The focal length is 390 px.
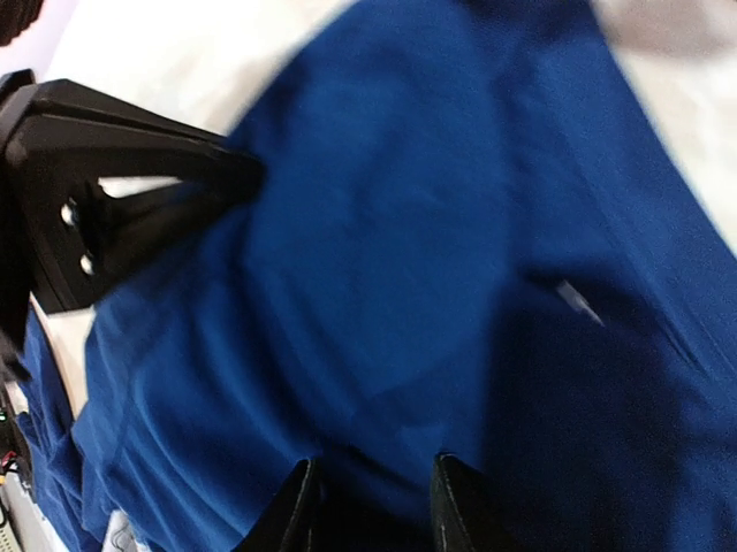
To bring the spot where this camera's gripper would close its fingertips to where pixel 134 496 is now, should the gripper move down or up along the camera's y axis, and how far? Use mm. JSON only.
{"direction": "down", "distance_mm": 53}

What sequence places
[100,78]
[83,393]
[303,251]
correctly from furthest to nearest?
1. [100,78]
2. [83,393]
3. [303,251]

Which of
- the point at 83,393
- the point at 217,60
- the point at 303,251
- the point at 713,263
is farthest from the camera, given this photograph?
the point at 83,393

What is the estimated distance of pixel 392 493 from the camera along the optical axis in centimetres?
9.6

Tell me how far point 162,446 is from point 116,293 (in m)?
0.064

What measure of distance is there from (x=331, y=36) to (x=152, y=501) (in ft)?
0.662

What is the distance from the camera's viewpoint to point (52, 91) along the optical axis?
0.083 m

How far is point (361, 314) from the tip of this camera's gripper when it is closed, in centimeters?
4.3

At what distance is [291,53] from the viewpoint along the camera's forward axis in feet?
0.427

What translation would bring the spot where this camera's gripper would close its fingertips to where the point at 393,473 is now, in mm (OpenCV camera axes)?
(5, 1, 3)

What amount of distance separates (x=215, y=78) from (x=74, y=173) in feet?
0.328

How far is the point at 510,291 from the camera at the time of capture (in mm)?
87

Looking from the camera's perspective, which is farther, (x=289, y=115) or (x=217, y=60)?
(x=217, y=60)

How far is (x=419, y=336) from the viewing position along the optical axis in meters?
0.096

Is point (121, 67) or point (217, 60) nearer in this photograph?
point (217, 60)

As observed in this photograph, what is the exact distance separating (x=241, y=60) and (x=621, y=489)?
0.199m

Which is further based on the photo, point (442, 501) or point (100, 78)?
point (100, 78)

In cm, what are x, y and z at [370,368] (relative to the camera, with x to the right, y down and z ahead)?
(0.0, 2.5, 10.1)

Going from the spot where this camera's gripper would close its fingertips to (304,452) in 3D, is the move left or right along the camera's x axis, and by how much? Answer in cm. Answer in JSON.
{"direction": "left", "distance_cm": 2.1}

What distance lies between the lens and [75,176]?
0.078 m

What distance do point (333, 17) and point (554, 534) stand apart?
17.3 cm

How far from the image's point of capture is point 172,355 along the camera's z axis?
125 millimetres

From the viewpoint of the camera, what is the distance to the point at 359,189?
107mm

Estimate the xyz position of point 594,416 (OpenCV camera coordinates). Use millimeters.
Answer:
(51, 32, 75)

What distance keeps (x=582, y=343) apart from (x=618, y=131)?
52 mm

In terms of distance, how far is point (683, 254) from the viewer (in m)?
0.070

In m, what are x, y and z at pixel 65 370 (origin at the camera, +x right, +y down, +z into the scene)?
(-0.225, 0.071, 0.223)
